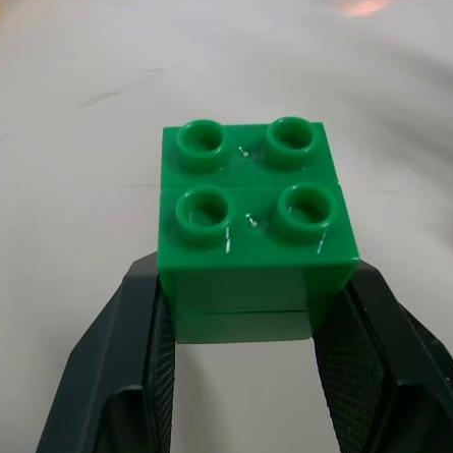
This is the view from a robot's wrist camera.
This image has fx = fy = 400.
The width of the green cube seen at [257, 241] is 3.3 cm.
